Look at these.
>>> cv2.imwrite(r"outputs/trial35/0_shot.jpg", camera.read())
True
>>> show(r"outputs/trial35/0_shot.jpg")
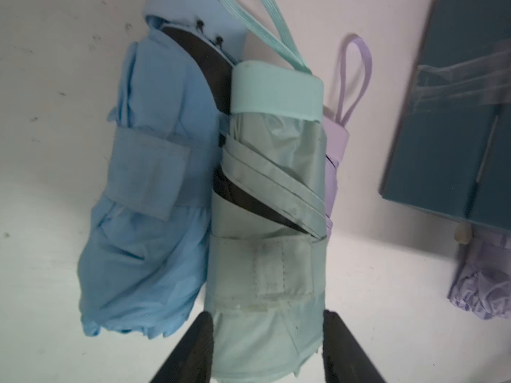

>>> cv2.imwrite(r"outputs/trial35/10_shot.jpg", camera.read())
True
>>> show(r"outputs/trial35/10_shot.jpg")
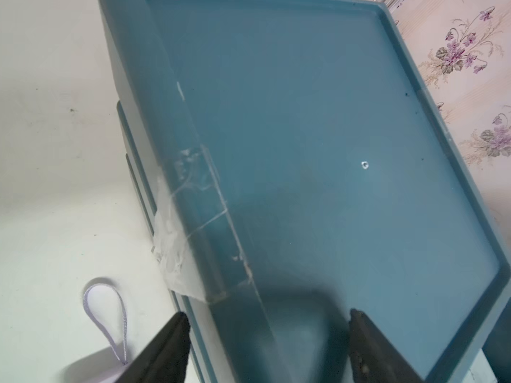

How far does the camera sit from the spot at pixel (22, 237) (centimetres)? 24.7
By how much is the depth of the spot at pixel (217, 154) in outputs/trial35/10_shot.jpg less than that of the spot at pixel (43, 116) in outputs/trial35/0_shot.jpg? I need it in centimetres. 4.1
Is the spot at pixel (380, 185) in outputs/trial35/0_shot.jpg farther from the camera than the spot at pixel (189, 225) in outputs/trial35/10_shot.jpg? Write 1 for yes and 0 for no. 1
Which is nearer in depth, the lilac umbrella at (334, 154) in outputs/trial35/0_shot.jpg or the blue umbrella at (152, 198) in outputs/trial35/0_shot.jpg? blue umbrella
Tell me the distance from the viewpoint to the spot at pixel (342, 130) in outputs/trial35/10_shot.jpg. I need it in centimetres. 12.8
